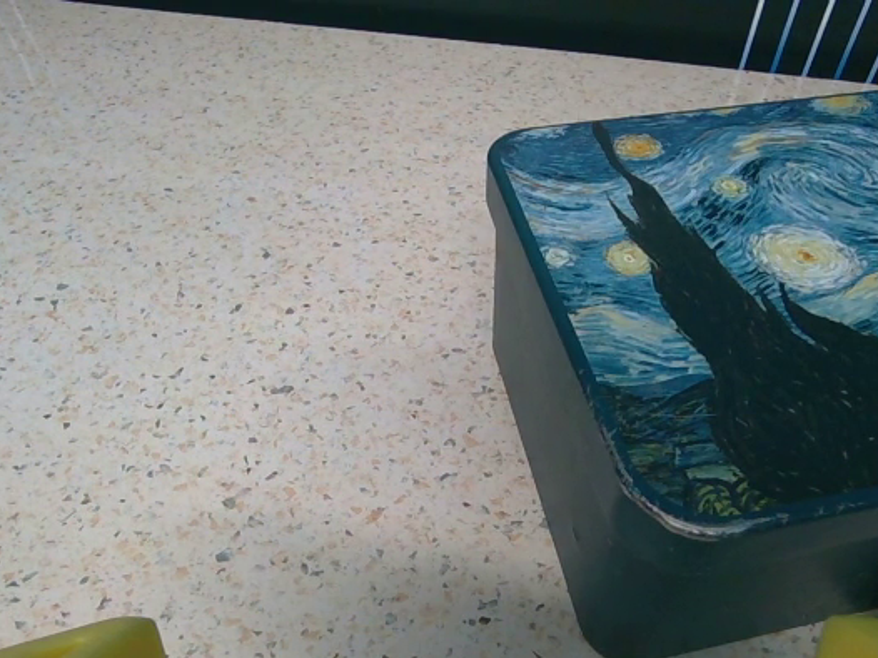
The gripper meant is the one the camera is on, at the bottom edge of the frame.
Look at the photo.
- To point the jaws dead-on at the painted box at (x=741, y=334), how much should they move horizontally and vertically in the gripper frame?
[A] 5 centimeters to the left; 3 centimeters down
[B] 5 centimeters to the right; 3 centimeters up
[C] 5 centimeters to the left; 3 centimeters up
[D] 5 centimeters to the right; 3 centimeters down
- [B] 5 centimeters to the right; 3 centimeters up
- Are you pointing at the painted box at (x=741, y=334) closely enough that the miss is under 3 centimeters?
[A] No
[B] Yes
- [A] No
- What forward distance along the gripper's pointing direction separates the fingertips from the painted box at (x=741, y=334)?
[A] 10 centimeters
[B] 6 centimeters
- [B] 6 centimeters
